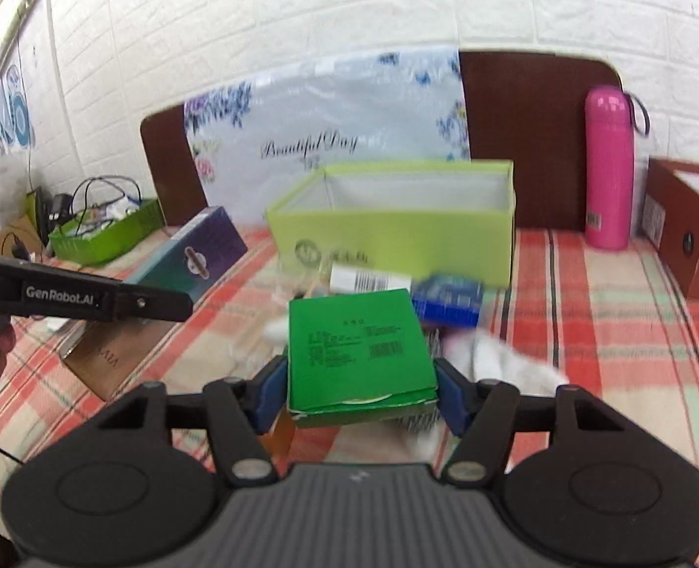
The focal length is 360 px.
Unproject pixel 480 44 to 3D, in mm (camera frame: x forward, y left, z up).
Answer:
(377, -168, 309)

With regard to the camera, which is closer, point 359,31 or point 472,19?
point 472,19

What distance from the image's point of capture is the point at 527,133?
1.317ft

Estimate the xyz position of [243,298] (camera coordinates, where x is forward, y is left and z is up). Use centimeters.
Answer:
(44.1, 13.1, -1.8)

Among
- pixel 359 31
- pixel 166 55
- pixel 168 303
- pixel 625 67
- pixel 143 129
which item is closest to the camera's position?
pixel 168 303

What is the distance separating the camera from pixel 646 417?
200 millimetres

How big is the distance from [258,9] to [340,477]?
0.62 meters

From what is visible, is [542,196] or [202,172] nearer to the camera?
[542,196]

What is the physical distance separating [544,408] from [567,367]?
23.1 centimetres

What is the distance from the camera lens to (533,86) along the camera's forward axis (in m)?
0.37

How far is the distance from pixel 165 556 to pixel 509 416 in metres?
0.07

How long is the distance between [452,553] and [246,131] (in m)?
0.62

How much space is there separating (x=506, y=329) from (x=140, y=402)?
1.032 feet

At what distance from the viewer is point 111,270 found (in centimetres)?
60.3

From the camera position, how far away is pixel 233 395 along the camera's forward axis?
0.298ft

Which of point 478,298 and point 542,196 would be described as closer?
point 478,298

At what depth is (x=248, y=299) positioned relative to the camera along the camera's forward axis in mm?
439

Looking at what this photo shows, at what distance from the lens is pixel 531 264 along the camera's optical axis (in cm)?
38.6

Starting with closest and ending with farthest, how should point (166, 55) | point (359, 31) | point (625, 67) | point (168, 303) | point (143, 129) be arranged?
point (168, 303), point (625, 67), point (359, 31), point (166, 55), point (143, 129)

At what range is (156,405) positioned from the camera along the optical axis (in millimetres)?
75

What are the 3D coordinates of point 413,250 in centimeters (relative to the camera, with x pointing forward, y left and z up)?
(37.5, -6.6, 3.4)

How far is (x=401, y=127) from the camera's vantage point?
0.46 m

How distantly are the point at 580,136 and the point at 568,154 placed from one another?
0.03m
